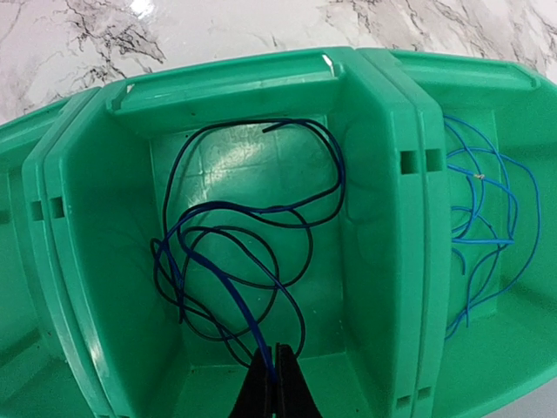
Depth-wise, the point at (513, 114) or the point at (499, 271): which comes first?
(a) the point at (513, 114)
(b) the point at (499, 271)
a
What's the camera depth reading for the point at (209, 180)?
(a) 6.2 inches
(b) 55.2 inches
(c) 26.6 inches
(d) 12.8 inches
a
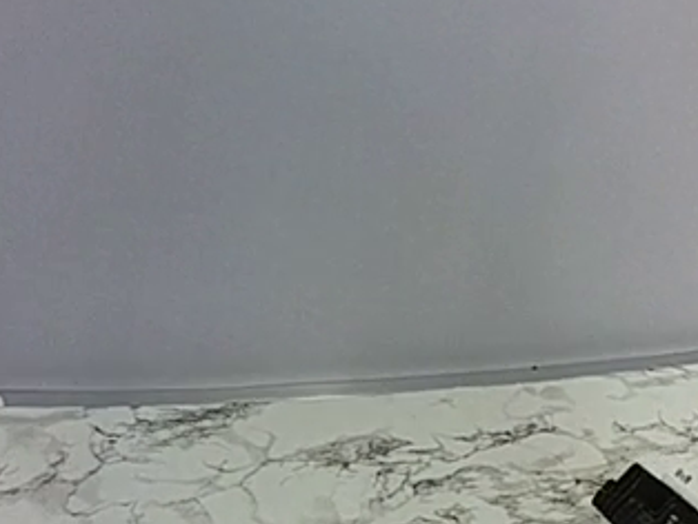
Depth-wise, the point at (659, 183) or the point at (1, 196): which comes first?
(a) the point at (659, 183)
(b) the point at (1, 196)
b
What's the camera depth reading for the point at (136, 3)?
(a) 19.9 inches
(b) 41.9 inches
a
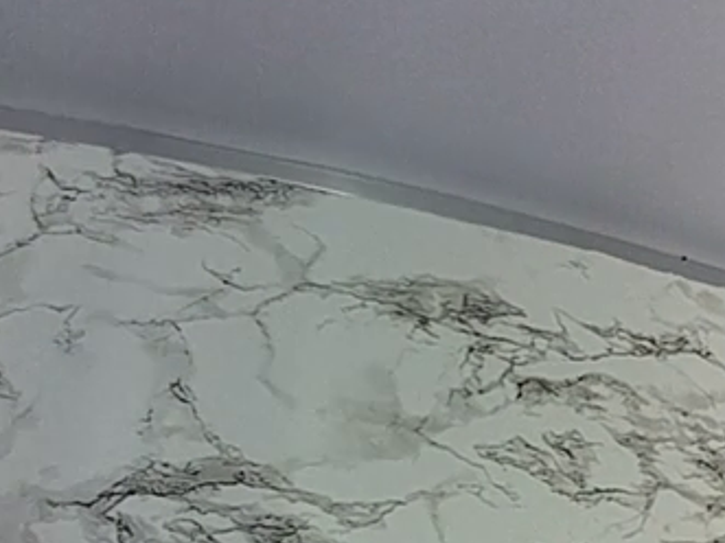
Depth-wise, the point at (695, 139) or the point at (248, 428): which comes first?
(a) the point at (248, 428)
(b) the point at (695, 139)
a
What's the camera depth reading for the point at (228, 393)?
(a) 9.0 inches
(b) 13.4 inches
b
